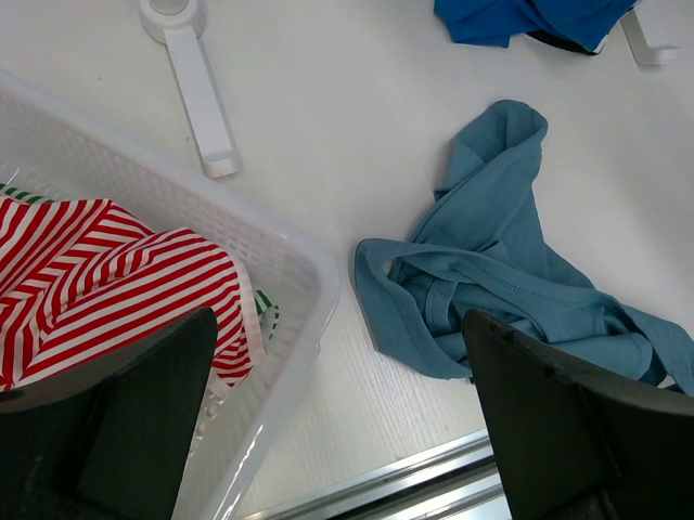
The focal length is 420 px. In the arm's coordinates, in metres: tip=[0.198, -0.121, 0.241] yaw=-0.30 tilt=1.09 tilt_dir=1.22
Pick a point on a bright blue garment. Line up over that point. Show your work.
Bright blue garment: pixel (478, 22)
Spot straight below the gripper: (323, 337)
Error right in the picture ≈ 0.162 m
Error up in the picture ≈ 0.342 m
Picture right, in the arm's axes = (cos(yaw), sin(yaw)) = (cos(-0.30), sin(-0.30)) = (0.955, -0.296)
Picture up, in the arm's axes = (-sin(yaw), cos(yaw)) = (0.296, 0.955)
Move = error right × picture right + error up × picture up = 0.162 × (0.955, -0.296) + 0.342 × (0.296, 0.955) = (0.256, 0.279) m
Target = tip + move = (0.198, -0.121) + (0.256, 0.279) = (0.454, 0.158) m
Distance to move = √(0.256² + 0.279²) = 0.379 m
Lined up before moving (within 0.02 m)? 0.379 ≥ 0.02, so no
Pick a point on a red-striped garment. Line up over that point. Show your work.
Red-striped garment: pixel (92, 281)
Spot straight below the gripper: (323, 337)
Error right in the picture ≈ -0.150 m
Error up in the picture ≈ 0.033 m
Picture right, in the arm's axes = (cos(yaw), sin(yaw)) = (cos(-0.30), sin(-0.30)) = (0.955, -0.296)
Picture up, in the arm's axes = (-sin(yaw), cos(yaw)) = (0.296, 0.955)
Move = error right × picture right + error up × picture up = -0.150 × (0.955, -0.296) + 0.033 × (0.296, 0.955) = (-0.133, 0.076) m
Target = tip + move = (0.198, -0.121) + (-0.133, 0.076) = (0.065, -0.045) m
Distance to move = √((-0.133)² + 0.076²) = 0.153 m
Lined up before moving (within 0.02 m)? 0.153 ≥ 0.02, so no
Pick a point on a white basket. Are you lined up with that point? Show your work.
White basket: pixel (59, 154)
Spot straight below the gripper: (323, 337)
Error right in the picture ≈ -0.213 m
Error up in the picture ≈ 0.143 m
Picture right, in the arm's axes = (cos(yaw), sin(yaw)) = (cos(-0.30), sin(-0.30)) = (0.955, -0.296)
Picture up, in the arm's axes = (-sin(yaw), cos(yaw)) = (0.296, 0.955)
Move = error right × picture right + error up × picture up = -0.213 × (0.955, -0.296) + 0.143 × (0.296, 0.955) = (-0.161, 0.200) m
Target = tip + move = (0.198, -0.121) + (-0.161, 0.200) = (0.037, 0.079) m
Distance to move = √((-0.161)² + 0.200²) = 0.257 m
Lined up (within 0.02 m)? 0.257 ≥ 0.02, so no
